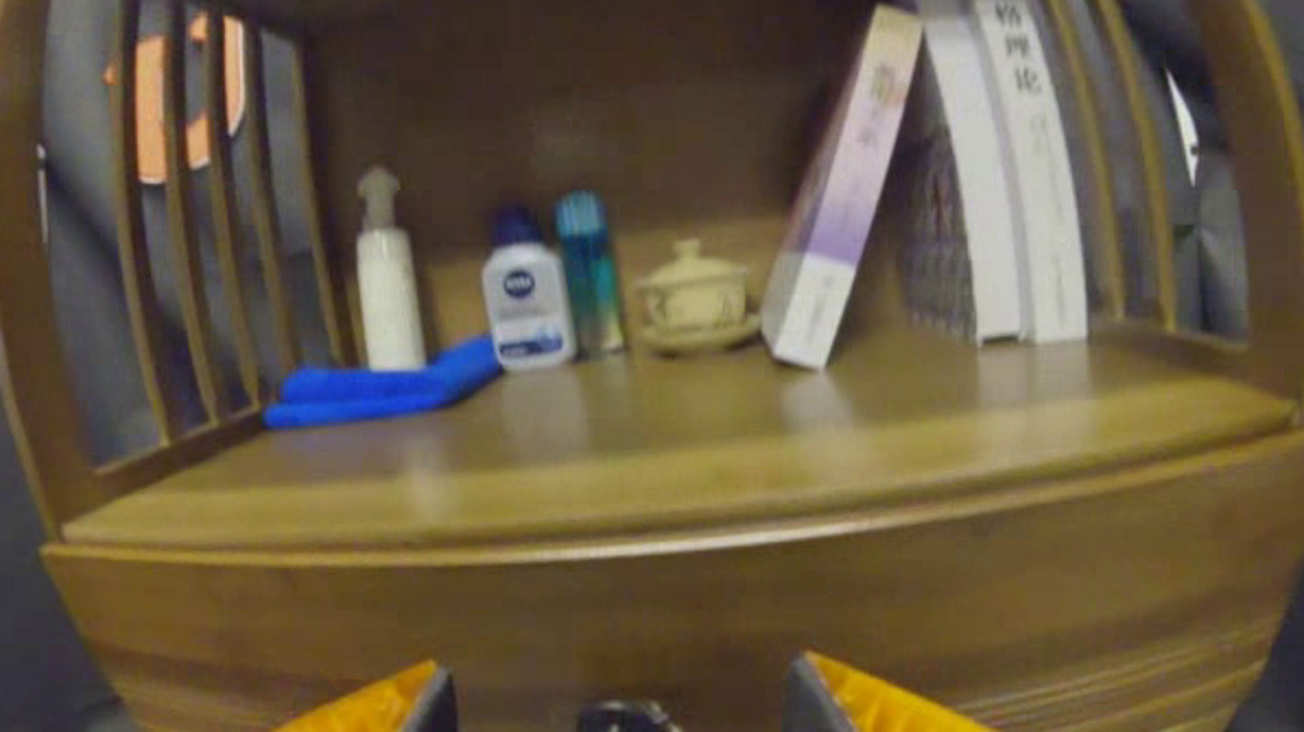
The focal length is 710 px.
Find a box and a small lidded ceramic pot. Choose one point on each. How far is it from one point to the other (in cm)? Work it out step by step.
Box: pixel (842, 191), depth ≈ 38.5 cm
Small lidded ceramic pot: pixel (695, 293), depth ≈ 50.6 cm
Gap across the image ≈ 9.3 cm
Depth gap = 50.6 - 38.5 = 12.1 cm
Straight-line distance = √(gap across the image² + depth gap²) = √(9.3² + 12.1²) = 15.3 cm
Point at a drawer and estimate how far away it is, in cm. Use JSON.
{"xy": [695, 636], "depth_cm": 20.4}
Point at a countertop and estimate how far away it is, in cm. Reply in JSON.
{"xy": [695, 440], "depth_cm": 27.9}
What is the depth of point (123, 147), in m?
0.314
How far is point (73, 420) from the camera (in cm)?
27.8
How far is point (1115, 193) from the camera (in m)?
0.317
